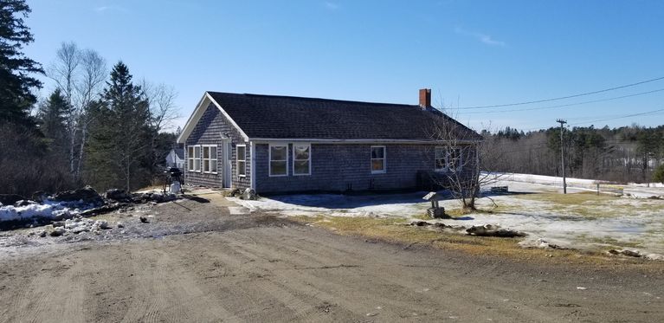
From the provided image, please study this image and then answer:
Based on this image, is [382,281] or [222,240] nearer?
[382,281]

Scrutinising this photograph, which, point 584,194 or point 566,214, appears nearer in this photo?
point 566,214

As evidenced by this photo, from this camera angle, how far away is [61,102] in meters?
49.1

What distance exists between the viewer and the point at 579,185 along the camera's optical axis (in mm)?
34438

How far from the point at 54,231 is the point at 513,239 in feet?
35.5

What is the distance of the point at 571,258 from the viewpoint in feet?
28.3

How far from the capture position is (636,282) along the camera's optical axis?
7062 mm

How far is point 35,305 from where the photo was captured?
20.4ft

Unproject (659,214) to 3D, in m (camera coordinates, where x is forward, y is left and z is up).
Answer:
(15.24, -10.20, -1.65)

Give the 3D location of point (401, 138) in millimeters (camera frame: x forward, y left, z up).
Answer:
(24109, -3413, 1152)

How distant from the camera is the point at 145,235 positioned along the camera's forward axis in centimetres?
1187

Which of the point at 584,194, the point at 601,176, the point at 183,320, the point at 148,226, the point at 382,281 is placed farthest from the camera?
the point at 601,176

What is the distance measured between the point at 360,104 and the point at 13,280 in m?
21.6

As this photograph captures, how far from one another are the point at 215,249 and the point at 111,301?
3.69m

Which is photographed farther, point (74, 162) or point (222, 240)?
point (74, 162)

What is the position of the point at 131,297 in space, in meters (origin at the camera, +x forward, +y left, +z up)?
(6.50, 2.67, -1.80)

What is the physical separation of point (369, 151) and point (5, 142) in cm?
2016

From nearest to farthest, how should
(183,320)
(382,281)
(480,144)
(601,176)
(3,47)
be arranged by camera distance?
(183,320) < (382,281) < (480,144) < (3,47) < (601,176)

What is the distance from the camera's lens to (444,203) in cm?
1906

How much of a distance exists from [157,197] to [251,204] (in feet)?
12.8

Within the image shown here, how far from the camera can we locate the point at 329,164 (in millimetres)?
21891

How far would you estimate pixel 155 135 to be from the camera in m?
46.2

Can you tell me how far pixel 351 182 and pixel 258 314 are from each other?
16987 mm
